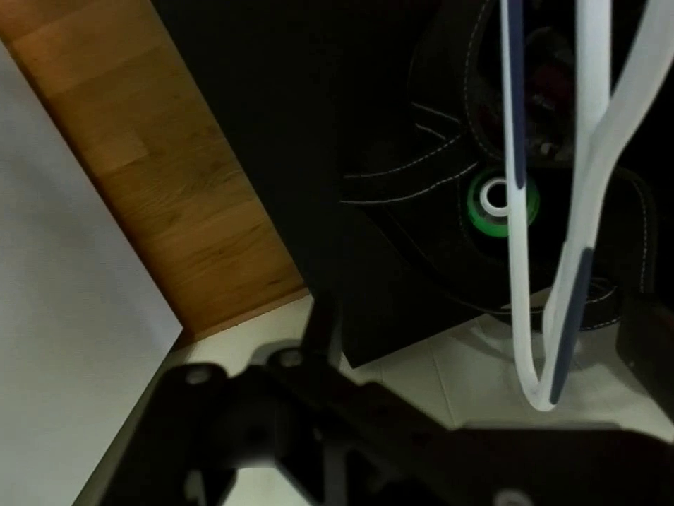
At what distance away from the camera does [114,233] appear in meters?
1.078

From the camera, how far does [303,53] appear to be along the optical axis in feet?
2.015

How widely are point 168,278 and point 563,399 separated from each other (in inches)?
35.80

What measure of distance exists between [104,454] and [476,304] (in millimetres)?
641

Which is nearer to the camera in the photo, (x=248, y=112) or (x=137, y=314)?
(x=248, y=112)

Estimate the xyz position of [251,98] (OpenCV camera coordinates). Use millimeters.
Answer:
(-102, -186, 637)

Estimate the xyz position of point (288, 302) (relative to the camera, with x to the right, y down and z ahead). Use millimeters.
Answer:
(-111, 114, 1216)

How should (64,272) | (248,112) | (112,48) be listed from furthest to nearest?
1. (112,48)
2. (64,272)
3. (248,112)

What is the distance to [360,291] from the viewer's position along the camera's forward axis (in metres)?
0.725

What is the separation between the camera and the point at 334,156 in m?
0.658

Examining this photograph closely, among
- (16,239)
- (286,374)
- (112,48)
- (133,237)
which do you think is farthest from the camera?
(133,237)

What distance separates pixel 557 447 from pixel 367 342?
2.207ft

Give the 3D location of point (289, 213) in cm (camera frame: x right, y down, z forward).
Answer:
(-6.2, -5.1, 68.7)

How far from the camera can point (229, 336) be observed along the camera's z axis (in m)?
1.188

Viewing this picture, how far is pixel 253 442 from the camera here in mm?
117

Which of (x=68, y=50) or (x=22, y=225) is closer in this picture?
(x=22, y=225)

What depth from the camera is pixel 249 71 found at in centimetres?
62.6

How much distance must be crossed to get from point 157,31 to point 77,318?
556 mm

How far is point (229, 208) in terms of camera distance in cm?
115.3

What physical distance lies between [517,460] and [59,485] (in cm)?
80.0

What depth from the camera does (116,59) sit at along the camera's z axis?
1044 millimetres

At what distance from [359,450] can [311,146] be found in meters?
0.591

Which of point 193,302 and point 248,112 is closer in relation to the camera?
point 248,112
